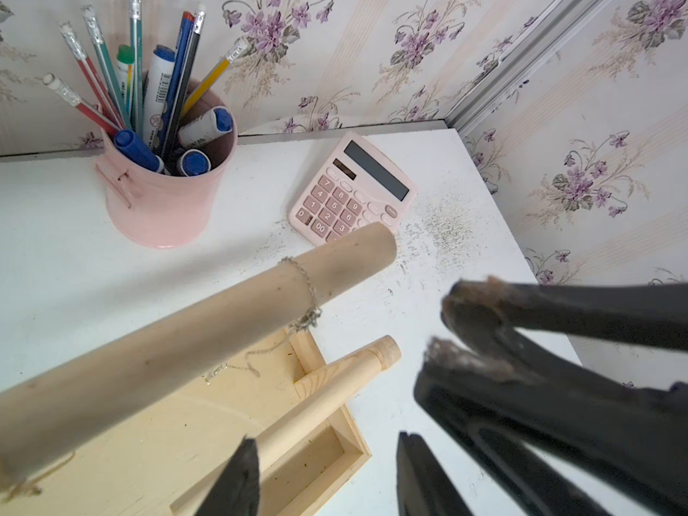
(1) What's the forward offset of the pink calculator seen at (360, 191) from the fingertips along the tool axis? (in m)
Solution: About 0.376 m along the axis.
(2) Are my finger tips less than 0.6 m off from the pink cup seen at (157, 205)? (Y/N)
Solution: Y
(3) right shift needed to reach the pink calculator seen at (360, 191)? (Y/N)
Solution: Y
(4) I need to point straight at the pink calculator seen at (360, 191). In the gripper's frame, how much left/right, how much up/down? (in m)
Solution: It's 0.033 m right and 0.063 m down in the gripper's frame.
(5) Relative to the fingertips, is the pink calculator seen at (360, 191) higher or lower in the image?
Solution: In the image, the pink calculator seen at (360, 191) appears higher than the fingertips.
